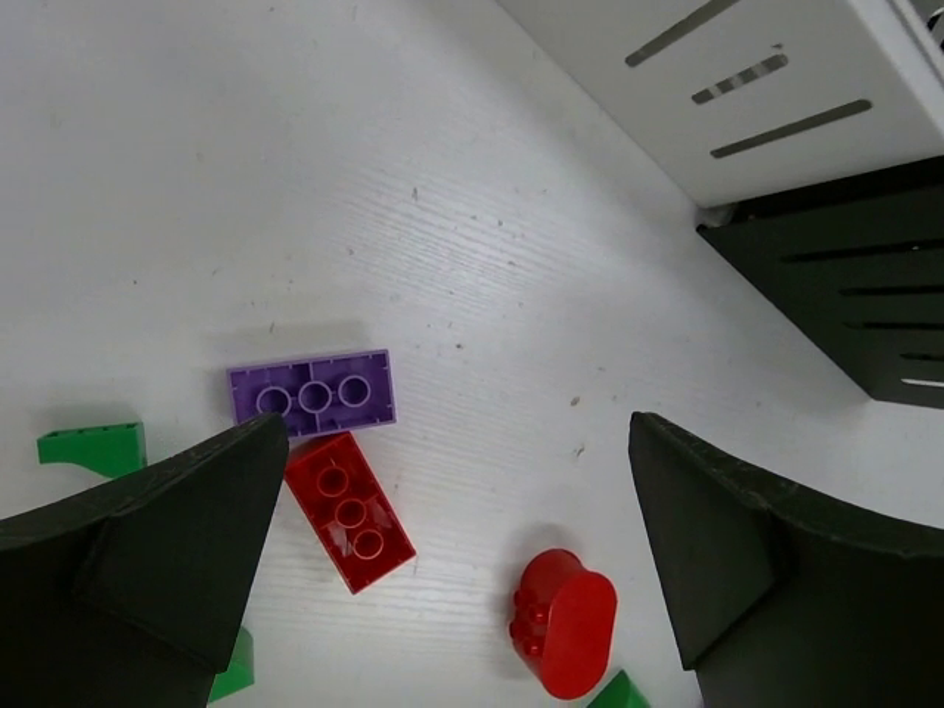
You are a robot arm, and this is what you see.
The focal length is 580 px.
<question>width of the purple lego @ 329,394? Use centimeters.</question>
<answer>3.0 centimeters</answer>
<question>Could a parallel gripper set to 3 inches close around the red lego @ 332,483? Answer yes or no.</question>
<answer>Yes</answer>
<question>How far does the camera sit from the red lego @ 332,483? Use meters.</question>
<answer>0.239 meters</answer>
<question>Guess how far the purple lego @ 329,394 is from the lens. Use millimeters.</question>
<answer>234 millimeters</answer>
